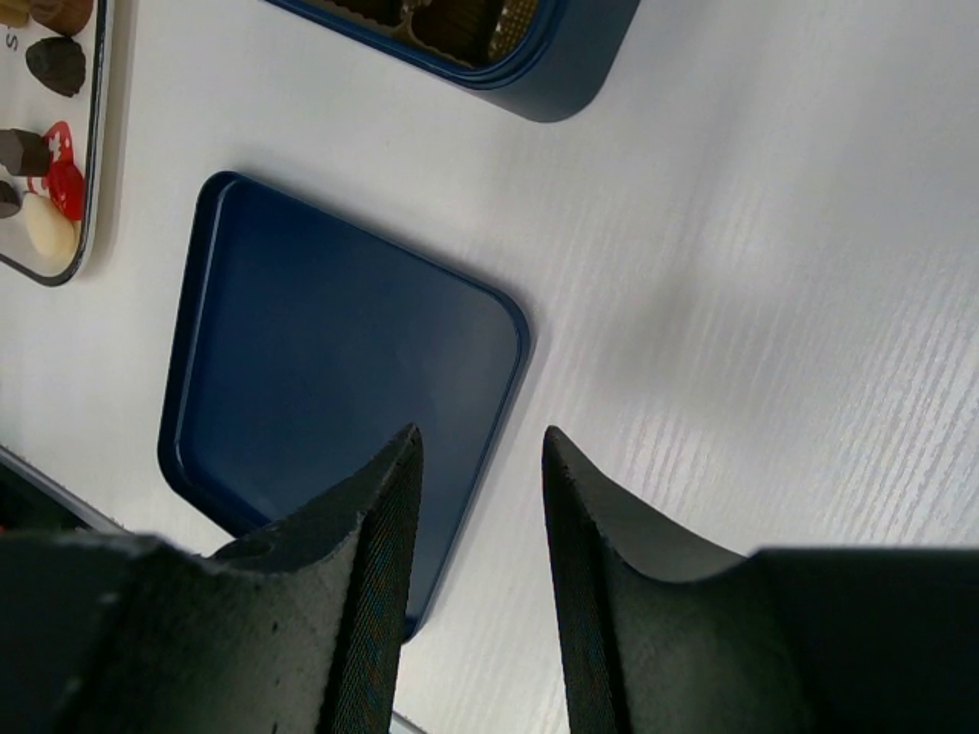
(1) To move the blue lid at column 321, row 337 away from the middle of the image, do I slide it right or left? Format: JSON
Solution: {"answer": "left"}
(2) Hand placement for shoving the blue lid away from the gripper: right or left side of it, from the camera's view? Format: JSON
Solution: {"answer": "right"}
